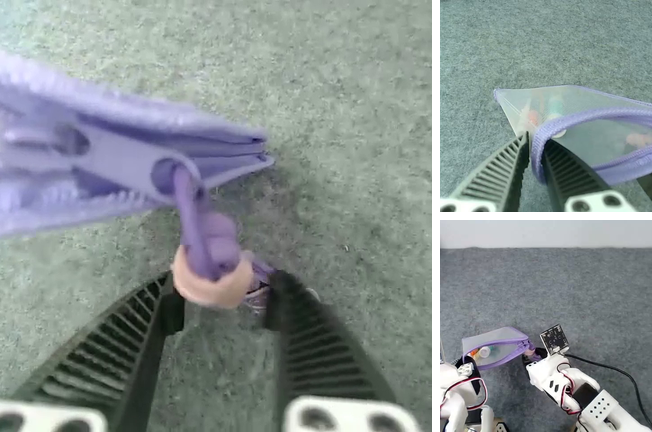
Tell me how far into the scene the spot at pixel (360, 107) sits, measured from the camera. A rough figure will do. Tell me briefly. Estimated at 0.25 metres.
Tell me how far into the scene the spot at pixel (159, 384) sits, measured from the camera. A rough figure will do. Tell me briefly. Estimated at 0.19 metres.
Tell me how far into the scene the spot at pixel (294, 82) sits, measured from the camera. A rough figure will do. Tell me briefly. Estimated at 0.27 metres.
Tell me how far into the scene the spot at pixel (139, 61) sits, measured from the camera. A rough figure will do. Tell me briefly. Estimated at 0.32 metres.
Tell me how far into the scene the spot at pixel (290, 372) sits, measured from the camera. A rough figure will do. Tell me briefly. Estimated at 0.09 metres.
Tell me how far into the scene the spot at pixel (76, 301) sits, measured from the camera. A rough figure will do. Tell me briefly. Estimated at 0.23 metres.
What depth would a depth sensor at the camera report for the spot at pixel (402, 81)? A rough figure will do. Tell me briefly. 0.25 metres, roughly.
